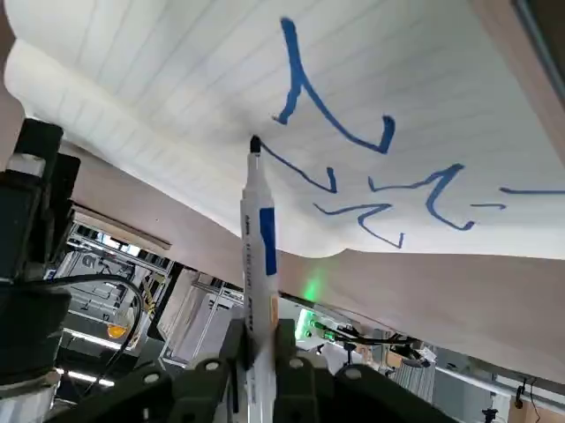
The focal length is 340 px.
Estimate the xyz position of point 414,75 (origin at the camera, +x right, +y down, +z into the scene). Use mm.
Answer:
(33, -35, 85)

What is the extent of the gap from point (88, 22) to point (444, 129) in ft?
0.382

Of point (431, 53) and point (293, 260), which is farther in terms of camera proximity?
point (293, 260)

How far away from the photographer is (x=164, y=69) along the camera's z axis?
119mm

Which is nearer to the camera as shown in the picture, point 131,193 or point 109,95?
point 109,95

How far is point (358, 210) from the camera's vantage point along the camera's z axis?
0.575 feet

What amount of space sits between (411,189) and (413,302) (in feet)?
0.985

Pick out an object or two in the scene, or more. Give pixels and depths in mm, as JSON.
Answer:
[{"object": "blue scribbles", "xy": [332, 181], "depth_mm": 156}, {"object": "marker", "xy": [256, 233], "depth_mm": 128}]

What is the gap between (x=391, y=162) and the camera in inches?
4.94

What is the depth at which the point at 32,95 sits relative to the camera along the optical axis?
0.590ft

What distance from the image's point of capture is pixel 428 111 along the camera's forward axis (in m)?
0.095

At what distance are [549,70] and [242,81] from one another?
0.081 metres

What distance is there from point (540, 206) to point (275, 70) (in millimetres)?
101

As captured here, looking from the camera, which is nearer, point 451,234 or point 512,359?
point 451,234

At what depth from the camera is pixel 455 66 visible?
7.8 centimetres

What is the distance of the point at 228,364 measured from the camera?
0.112 meters

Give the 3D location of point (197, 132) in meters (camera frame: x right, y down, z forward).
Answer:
(-0.039, -0.037, 0.156)

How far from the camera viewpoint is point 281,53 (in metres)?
0.094
